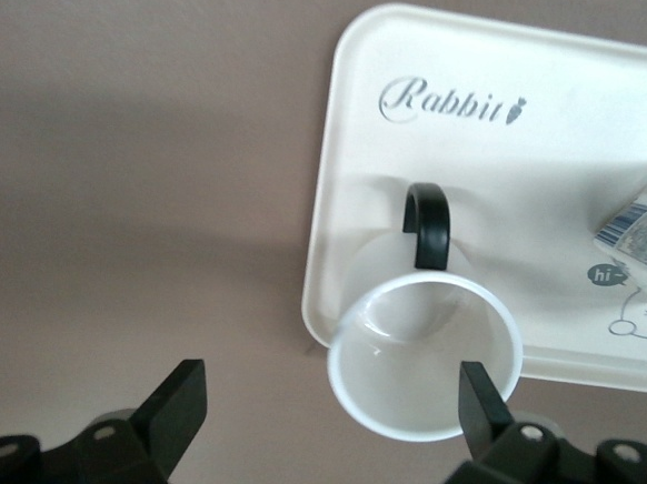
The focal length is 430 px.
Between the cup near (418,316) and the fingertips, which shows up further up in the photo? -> the cup near (418,316)
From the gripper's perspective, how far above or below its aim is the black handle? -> up 68 mm
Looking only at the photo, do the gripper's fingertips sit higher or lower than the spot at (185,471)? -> higher
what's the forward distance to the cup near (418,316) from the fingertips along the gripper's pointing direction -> 128 mm
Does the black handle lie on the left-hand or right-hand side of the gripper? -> right
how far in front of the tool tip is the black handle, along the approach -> 53 mm
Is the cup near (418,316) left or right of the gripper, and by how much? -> right 50 mm
